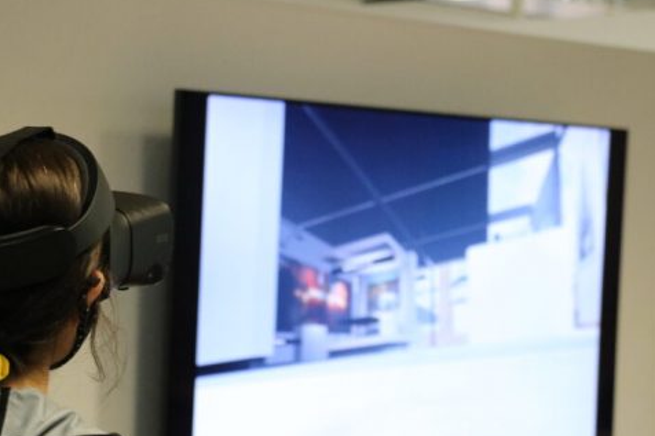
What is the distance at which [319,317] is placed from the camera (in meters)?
3.11

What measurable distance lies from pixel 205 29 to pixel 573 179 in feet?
3.08

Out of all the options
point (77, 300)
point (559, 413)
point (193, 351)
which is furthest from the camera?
point (559, 413)

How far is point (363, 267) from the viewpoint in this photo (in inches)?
126

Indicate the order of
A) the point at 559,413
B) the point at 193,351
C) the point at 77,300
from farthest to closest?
the point at 559,413, the point at 193,351, the point at 77,300

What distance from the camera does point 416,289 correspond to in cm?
328

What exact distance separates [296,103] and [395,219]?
1.17 feet

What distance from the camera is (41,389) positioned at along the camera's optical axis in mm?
1330

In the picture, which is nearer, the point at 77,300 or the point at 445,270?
the point at 77,300

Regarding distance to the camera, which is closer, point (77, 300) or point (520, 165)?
point (77, 300)

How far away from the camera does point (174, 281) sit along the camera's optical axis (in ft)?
9.63

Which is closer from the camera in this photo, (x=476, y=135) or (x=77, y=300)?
(x=77, y=300)

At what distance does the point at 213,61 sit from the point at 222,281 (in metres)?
0.46

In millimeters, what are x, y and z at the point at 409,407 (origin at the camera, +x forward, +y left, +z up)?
(3273, -170, -395)

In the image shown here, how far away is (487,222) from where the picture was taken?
3385 millimetres

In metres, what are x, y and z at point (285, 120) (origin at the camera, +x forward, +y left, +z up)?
(3.03, 0.08, 0.19)

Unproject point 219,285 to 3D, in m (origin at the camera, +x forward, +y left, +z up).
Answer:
(2.96, 0.20, -0.13)

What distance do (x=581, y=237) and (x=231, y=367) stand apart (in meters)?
0.97

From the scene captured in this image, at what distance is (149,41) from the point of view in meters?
3.02

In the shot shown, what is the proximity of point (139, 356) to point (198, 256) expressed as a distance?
24 centimetres

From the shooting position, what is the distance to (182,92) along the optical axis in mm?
2905

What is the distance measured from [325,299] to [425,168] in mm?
379

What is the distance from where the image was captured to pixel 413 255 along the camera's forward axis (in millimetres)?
3269
